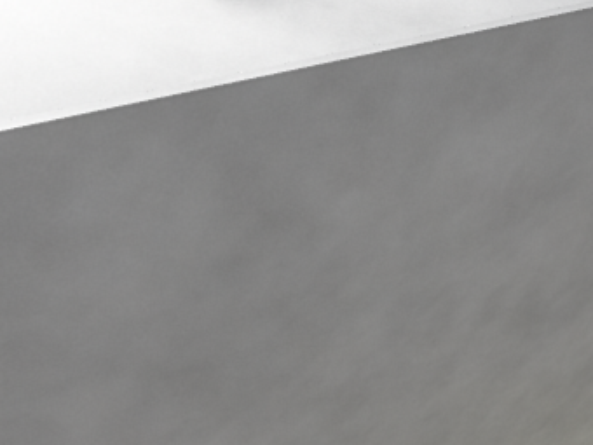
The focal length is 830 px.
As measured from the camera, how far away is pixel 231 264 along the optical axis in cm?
28.6

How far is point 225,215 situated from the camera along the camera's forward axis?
0.883 feet

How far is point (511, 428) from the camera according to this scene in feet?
1.76

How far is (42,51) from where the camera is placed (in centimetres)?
23.7
